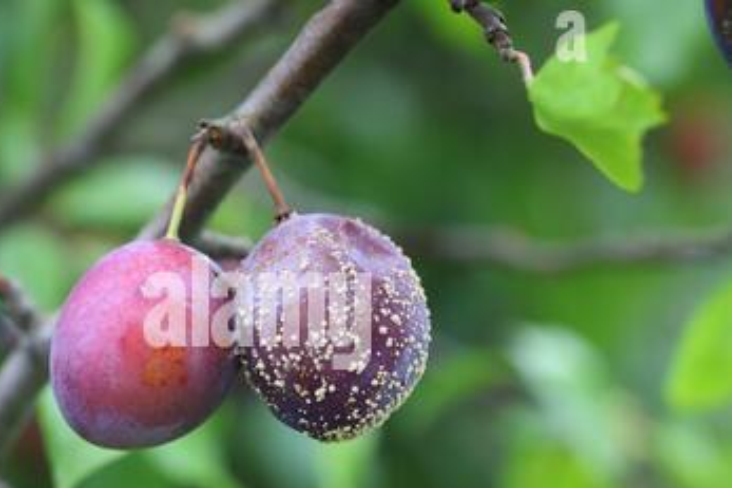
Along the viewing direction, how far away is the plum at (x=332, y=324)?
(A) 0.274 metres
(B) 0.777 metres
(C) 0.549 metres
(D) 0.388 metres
(D) 0.388 metres
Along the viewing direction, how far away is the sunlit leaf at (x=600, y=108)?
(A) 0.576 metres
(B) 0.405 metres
(B) 0.405 metres
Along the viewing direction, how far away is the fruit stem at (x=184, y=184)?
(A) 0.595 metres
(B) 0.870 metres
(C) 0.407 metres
(C) 0.407 metres
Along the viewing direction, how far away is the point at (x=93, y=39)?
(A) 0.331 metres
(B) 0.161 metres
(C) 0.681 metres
(C) 0.681 metres
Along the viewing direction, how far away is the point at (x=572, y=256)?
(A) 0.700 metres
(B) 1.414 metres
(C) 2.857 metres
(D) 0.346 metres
(A) 0.700 metres
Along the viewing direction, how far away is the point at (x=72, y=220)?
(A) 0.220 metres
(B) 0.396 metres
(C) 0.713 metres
(C) 0.713 metres
